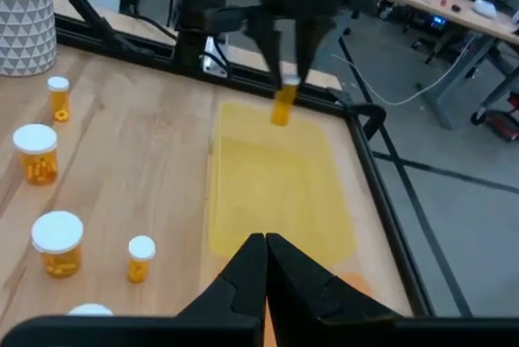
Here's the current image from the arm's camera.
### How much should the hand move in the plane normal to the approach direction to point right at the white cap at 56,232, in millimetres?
left: 175 / down: 96

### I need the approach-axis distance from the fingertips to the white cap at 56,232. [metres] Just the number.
0.187

